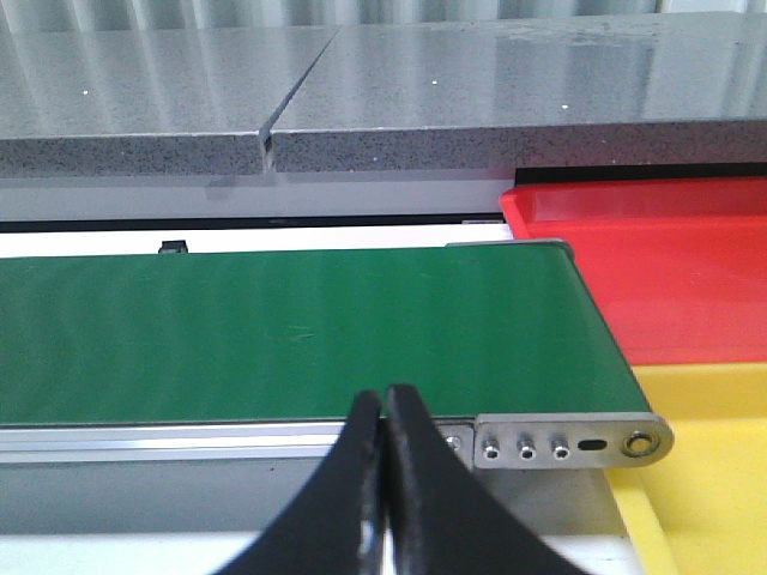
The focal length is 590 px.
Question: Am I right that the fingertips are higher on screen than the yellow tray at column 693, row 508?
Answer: yes

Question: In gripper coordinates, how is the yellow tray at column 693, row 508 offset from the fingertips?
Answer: right 0.146 meters / down 0.135 meters / forward 0.131 meters

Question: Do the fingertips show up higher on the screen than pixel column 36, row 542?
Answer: yes

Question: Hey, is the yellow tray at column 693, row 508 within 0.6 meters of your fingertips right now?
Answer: yes

